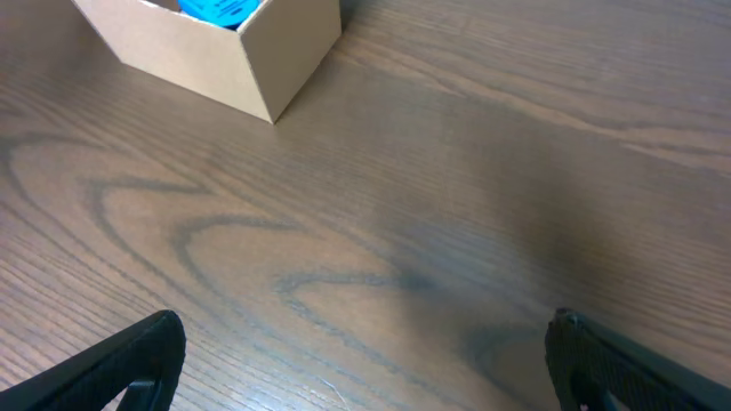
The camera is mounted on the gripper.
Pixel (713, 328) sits 25.1 cm from the camera.
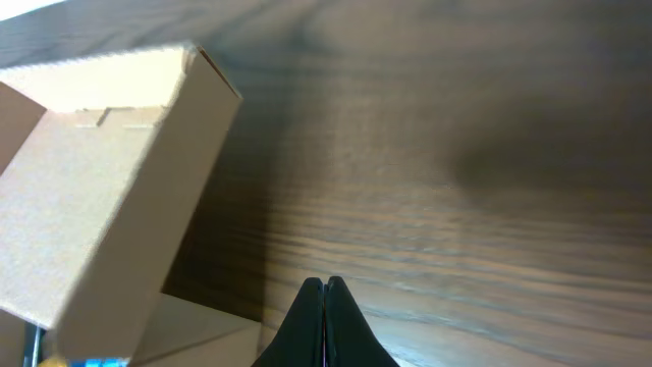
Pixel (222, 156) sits 25.7 cm from the camera.
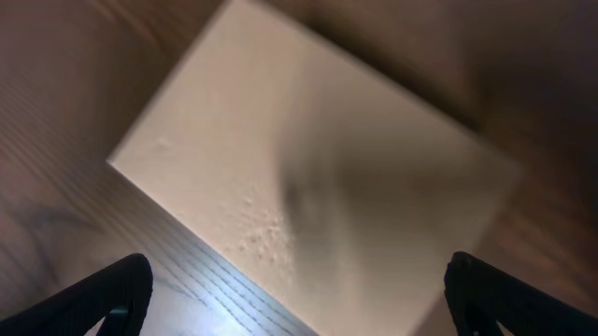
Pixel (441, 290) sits 15.7 cm from the camera.
